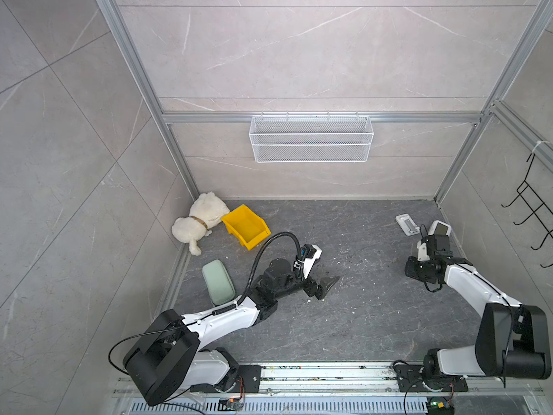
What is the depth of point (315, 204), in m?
1.218
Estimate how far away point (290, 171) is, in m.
1.158
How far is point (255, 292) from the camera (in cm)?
65.4
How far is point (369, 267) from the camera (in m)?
1.000
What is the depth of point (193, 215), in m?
1.056
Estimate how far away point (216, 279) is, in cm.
93.0
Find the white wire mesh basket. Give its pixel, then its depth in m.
(276, 141), 0.905 m
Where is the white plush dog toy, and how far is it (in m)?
(206, 210), 1.073 m
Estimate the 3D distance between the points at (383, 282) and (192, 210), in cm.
83.5
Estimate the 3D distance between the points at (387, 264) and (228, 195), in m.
0.819
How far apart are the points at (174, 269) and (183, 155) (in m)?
0.486
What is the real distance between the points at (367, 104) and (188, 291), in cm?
95.2
